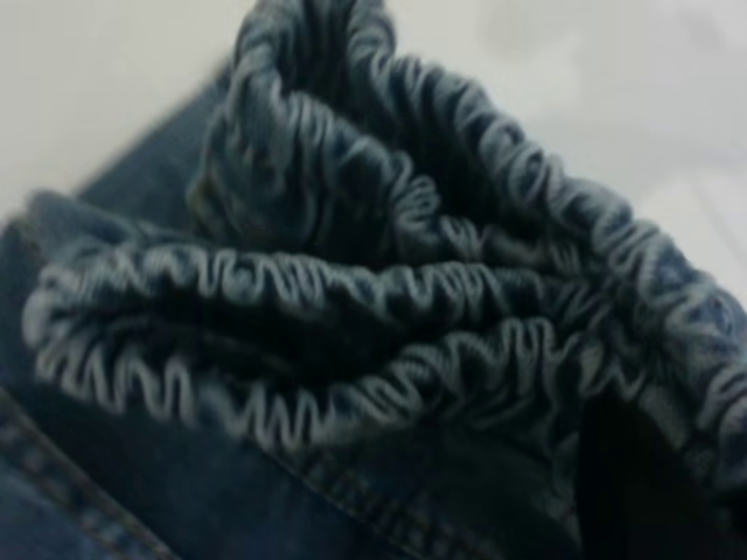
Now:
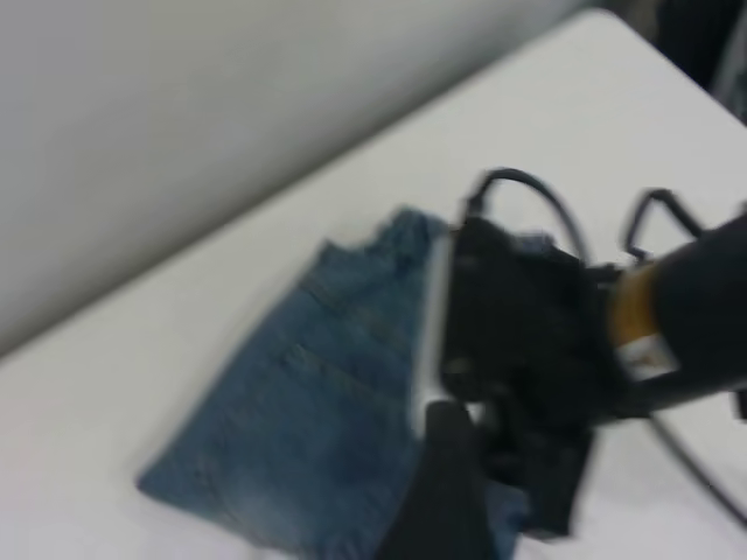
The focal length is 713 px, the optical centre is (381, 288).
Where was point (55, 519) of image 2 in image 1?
out of view
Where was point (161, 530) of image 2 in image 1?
out of view
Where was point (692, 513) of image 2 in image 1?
out of view
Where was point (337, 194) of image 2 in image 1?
out of view
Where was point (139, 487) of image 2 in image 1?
out of view
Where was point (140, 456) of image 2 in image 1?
out of view
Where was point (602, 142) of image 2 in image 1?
out of view
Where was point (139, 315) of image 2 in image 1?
out of view
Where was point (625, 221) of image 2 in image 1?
out of view
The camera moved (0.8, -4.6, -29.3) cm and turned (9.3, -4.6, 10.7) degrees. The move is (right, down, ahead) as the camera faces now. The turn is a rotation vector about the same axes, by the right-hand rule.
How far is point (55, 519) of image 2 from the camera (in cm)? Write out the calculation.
Same point in image 1: out of view, so can't triangulate
Depth ≈ 45.5 cm
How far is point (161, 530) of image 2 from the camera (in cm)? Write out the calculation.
Same point in image 1: out of view, so can't triangulate
Depth ≈ 45.4 cm
